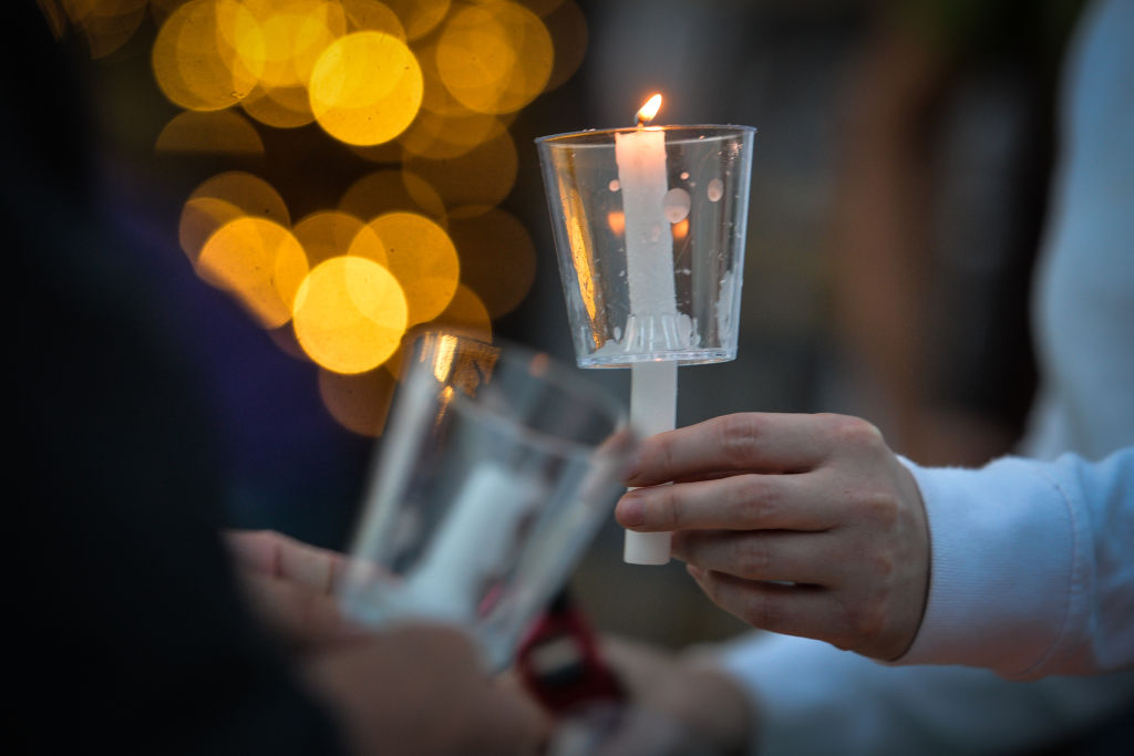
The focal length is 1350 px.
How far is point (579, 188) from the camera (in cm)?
44.4
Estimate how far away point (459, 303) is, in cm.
69.9
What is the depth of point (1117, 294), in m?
0.703
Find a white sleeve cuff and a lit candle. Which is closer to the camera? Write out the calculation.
White sleeve cuff: pixel (997, 567), depth ≈ 49.2 cm
Lit candle: pixel (649, 294), depth ≈ 44.5 cm
Comparison: 44.5 < 49.2
Answer: lit candle
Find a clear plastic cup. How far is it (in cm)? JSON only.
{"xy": [483, 489], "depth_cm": 40.0}
